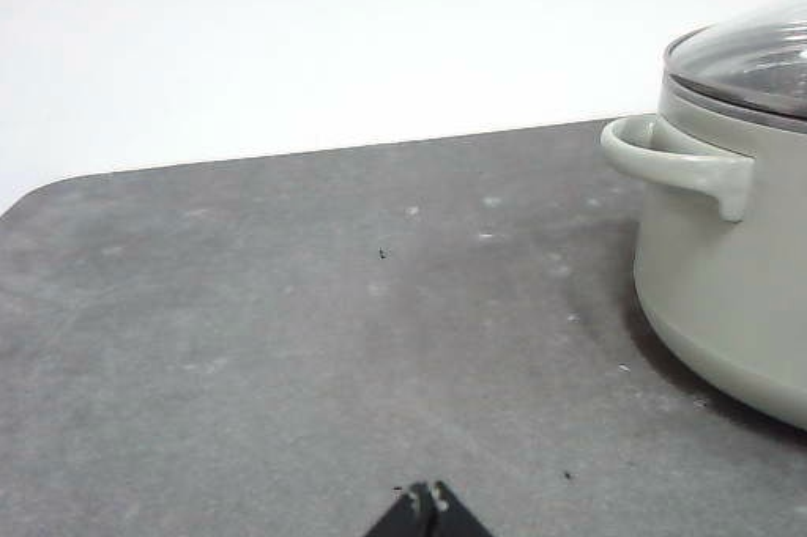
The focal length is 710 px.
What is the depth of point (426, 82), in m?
0.73
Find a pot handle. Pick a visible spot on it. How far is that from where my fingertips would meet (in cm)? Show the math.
Where the fingertips would meet: pixel (427, 506), depth ~ 13.3 cm
Pot handle: pixel (711, 170), depth ~ 26.6 cm
Ahead = object depth - fingertip depth = 26.6 - 13.3 = 13.3 cm
Right of the fingertips ~ 10.5 cm
Down from the fingertips ~ -9.8 cm
Distance = sqrt(ahead**2 + right**2 + down**2) = sqrt(13.3**2 + 10.5**2 + (-9.8)**2) = 19.6 cm
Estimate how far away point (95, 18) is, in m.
0.67
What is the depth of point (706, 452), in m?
0.31
